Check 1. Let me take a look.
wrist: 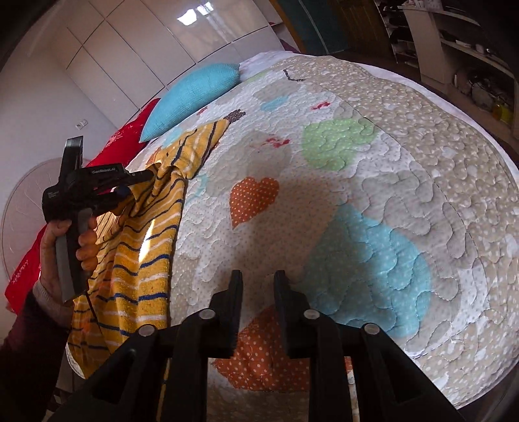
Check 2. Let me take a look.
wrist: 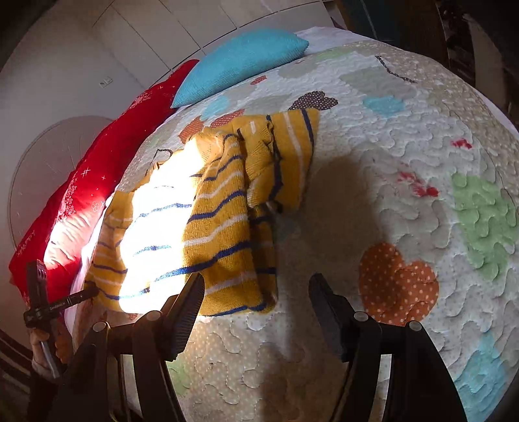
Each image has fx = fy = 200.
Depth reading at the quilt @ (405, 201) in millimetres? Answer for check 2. around 117 mm
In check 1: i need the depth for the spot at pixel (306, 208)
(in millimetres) around 148 mm
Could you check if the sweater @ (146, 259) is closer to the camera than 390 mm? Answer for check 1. yes
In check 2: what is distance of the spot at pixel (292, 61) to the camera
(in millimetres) around 384 mm
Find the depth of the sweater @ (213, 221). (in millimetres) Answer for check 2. around 151 mm
